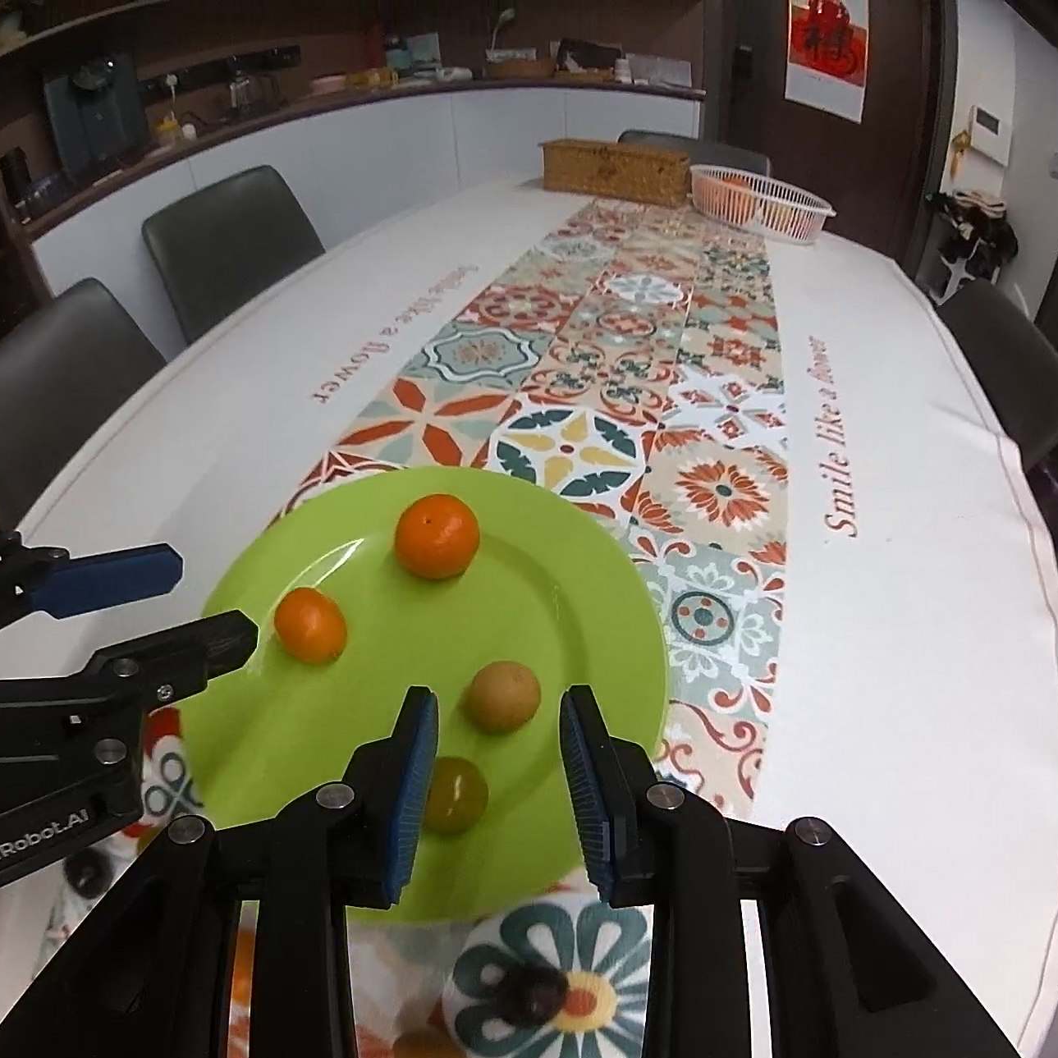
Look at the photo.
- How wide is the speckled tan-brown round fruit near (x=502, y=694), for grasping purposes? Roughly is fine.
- I'd put it at 3 centimetres.
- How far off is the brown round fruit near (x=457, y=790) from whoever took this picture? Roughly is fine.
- Close to 17 centimetres.
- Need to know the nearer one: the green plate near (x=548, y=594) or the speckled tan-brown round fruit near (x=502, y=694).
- The closer one is the speckled tan-brown round fruit.
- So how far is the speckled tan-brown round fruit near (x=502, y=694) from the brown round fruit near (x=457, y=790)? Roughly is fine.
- Approximately 4 centimetres.
